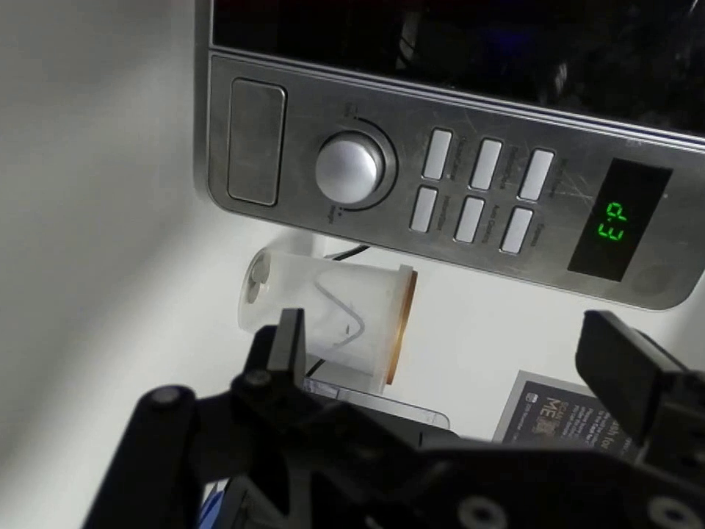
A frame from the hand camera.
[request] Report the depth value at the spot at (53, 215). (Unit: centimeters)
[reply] 19.0cm.
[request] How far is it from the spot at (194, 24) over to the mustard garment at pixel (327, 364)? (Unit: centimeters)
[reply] Can't see any mustard garment.
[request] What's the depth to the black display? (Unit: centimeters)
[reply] 22.7cm.
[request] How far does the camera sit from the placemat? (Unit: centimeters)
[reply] Can't see any placemat.
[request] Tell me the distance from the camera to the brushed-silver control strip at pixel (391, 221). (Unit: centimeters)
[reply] 24.9cm.
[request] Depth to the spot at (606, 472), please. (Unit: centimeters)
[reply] 8.4cm.
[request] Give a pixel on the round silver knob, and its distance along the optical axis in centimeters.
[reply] (350, 168), 23.2cm
